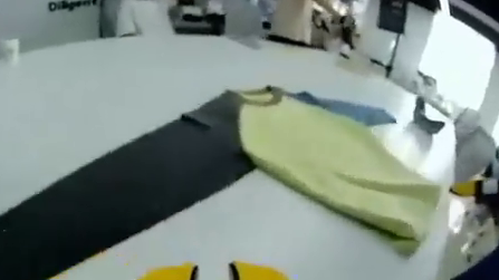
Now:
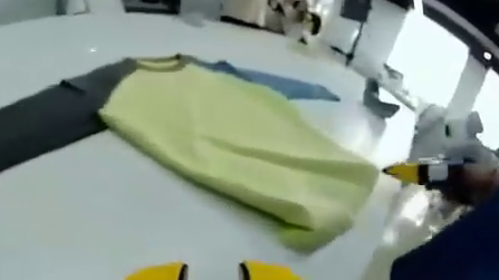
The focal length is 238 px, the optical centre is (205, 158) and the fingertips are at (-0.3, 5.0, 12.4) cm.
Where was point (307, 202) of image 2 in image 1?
[408, 219]
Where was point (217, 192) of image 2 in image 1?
[350, 217]
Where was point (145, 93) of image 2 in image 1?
[266, 130]
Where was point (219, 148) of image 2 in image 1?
[341, 180]
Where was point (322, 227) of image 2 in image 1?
[420, 238]
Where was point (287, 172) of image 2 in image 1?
[385, 196]
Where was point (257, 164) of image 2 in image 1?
[368, 192]
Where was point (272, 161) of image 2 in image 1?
[375, 188]
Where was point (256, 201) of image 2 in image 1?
[376, 221]
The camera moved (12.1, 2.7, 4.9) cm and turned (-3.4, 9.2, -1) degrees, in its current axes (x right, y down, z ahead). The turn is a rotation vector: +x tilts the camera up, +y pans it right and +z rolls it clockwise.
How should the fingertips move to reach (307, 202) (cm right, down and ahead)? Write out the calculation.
In image 1: (408, 219)
Lens distortion: too large to triangulate
Depth by eye ≈ 22.4 cm
Right of the camera ≈ 10.5 cm
Down from the camera ≈ 4.6 cm
From the fingertips = (right, down, depth) - fingertips = (10.5, 4.6, 22.4) - (-0.3, 5.0, 12.4) = (10.8, -0.4, 10.0) cm
Would the fingertips close on that exact spot? no
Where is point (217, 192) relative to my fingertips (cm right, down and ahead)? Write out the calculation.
In image 1: (350, 217)
Lens distortion: too large to triangulate
Depth by eye ≈ 21.8 cm
Right of the camera = (x - centre x) * depth / focal length = (217 - 205) * 21.8 / 238 = 1.1 cm
Down from the camera = (y - centre y) * depth / focal length = (192 - 158) * 21.8 / 238 = 3.1 cm
From the fingertips = (right, down, depth) - fingertips = (1.1, 3.1, 21.8) - (-0.3, 5.0, 12.4) = (1.4, -1.9, 9.4) cm
Would the fingertips close on that exact spot? no
